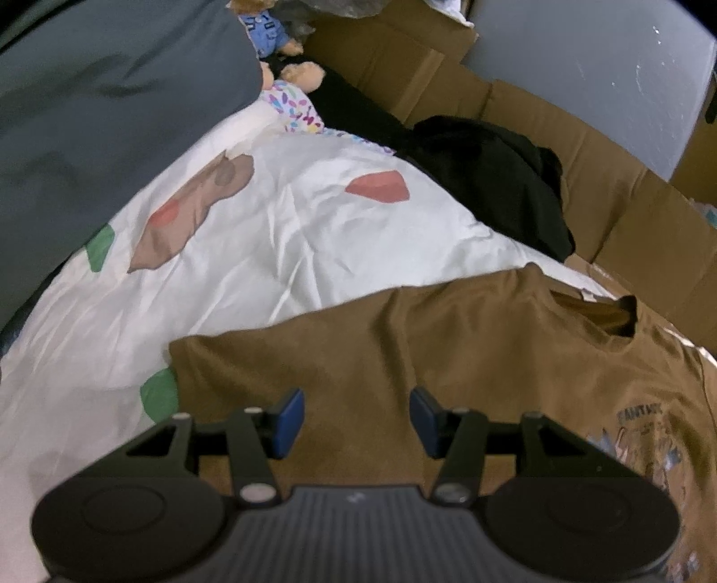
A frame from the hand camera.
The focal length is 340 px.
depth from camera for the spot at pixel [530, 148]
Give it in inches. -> It's about 15.9 in away.
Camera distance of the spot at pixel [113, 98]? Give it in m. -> About 0.185 m.
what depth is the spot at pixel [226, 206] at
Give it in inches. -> That's 11.6 in.
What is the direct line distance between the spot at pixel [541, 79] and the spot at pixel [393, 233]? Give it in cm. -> It's about 42.3 cm.
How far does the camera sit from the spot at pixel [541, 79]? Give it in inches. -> It's about 15.2 in away.
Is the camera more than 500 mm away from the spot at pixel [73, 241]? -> nope
